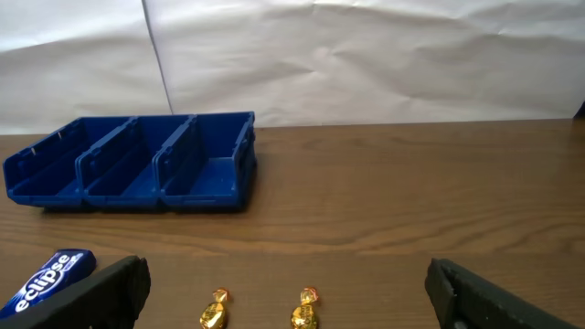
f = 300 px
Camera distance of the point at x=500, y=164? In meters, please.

Around 0.459m.

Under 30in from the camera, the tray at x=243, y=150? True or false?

True.

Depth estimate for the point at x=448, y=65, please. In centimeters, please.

It's about 53.9cm away.

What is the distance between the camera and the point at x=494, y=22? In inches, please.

Its depth is about 19.6in.

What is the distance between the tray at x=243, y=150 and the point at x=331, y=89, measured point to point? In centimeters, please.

It comes to 25.4cm.

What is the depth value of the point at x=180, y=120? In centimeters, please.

Its depth is about 48.3cm.

